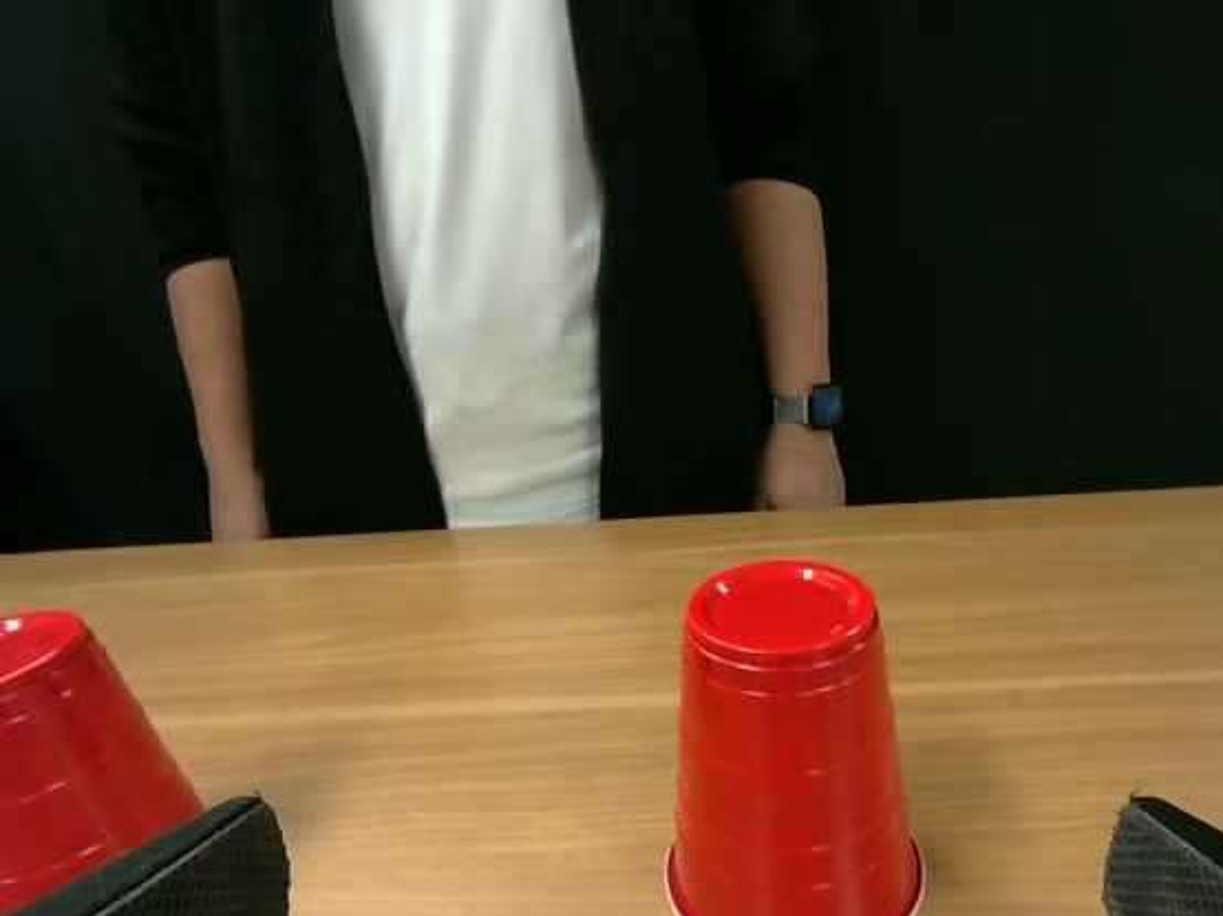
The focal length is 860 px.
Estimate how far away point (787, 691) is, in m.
0.26
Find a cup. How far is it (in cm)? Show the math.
Position in the image: (798, 877)
Endpoints: (681, 768), (899, 768)
Size in pixels = 899 − 681 = 218 px
True size ≈ 7.3 cm
Distance from the camera = focal length × true size ÷ size in pixels = 860 × 7.3 ÷ 218 = 28.8 cm
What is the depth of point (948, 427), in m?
0.87
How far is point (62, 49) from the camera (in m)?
0.72
